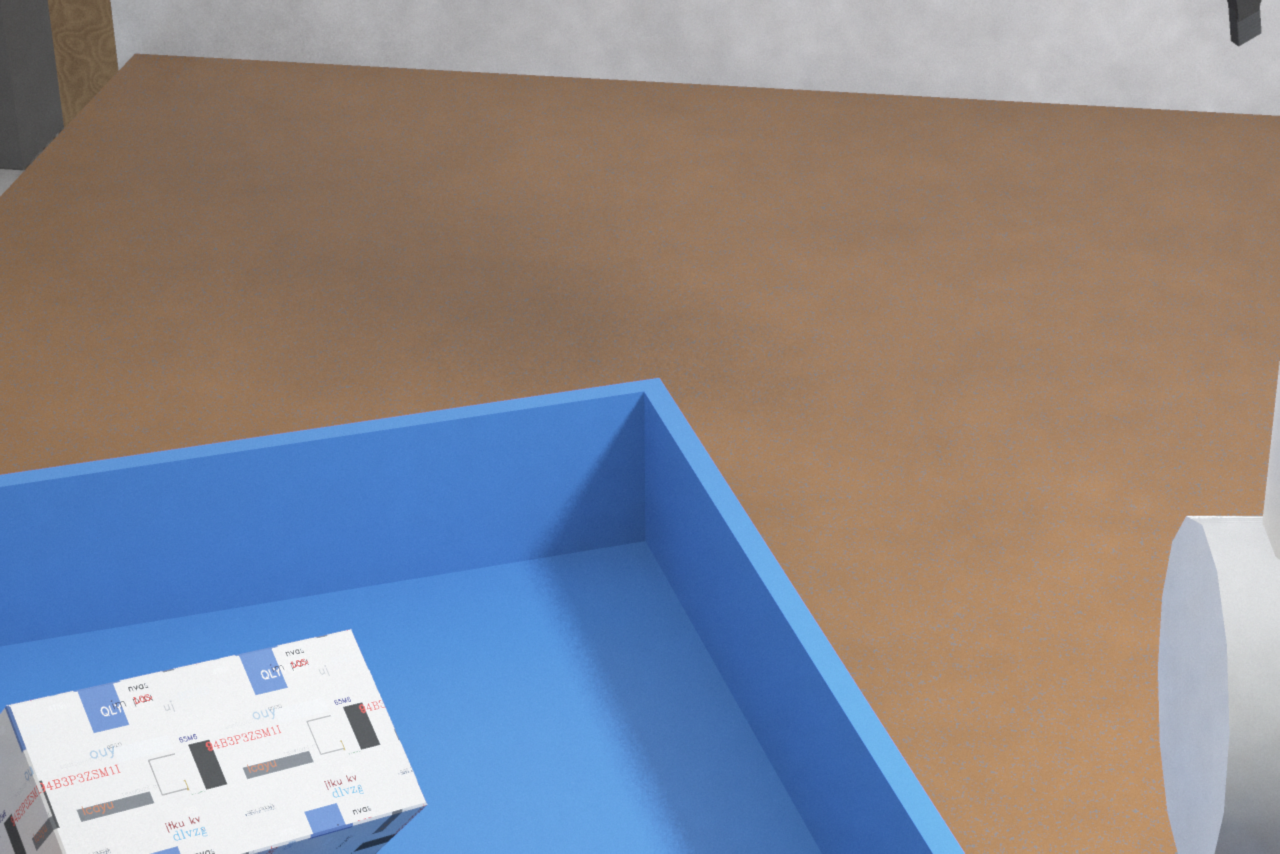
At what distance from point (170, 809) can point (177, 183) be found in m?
0.701

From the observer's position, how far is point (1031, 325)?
124.6cm

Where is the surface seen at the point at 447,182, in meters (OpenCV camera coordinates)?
(-0.107, -0.136, 1.403)

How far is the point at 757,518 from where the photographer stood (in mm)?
1089

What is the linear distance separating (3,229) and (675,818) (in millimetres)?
623

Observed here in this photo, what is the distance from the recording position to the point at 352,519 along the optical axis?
1022mm

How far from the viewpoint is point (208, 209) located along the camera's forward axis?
4.509 ft

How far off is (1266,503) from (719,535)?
1.076 feet

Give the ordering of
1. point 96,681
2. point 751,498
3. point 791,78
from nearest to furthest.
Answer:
point 96,681
point 751,498
point 791,78

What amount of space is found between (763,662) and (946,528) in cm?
18.5

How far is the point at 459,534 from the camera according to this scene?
1.040 m

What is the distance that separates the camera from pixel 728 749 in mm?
940

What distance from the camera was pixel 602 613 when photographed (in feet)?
3.347

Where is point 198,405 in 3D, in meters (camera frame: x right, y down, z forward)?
(-0.206, -0.010, 1.181)

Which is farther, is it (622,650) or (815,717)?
(622,650)

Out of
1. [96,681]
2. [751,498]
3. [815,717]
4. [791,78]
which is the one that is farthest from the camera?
[791,78]

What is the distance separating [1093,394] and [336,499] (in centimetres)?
37.7

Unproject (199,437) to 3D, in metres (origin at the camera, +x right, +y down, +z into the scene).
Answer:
(-0.201, 0.005, 1.155)

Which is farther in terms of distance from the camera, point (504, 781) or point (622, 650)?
point (622, 650)

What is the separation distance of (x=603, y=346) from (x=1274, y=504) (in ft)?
2.013

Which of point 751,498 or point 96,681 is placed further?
point 751,498

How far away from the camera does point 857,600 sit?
103.2 cm

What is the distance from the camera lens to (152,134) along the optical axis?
4.812 feet
